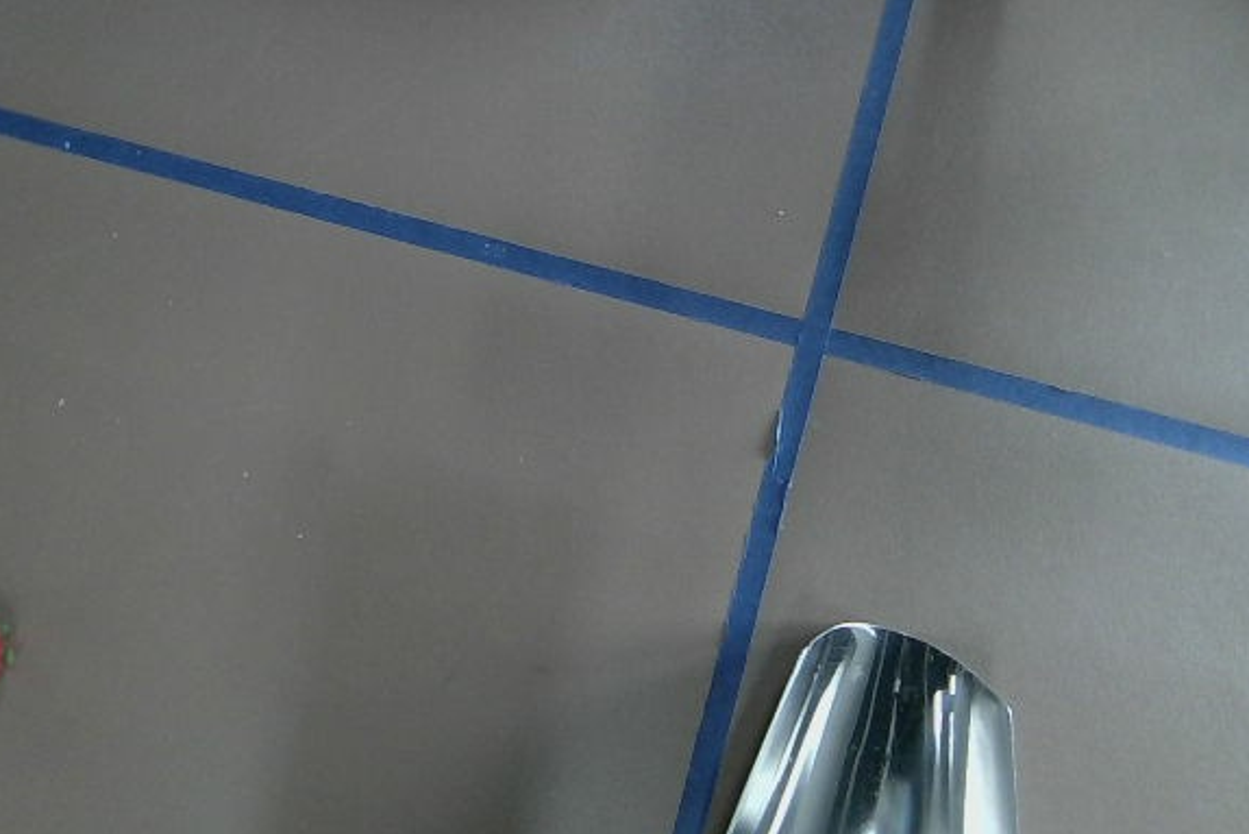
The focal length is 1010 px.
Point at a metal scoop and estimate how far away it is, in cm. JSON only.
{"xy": [884, 782], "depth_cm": 32.4}
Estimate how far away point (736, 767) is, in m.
0.346
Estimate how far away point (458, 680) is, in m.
0.352
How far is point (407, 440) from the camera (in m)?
0.363
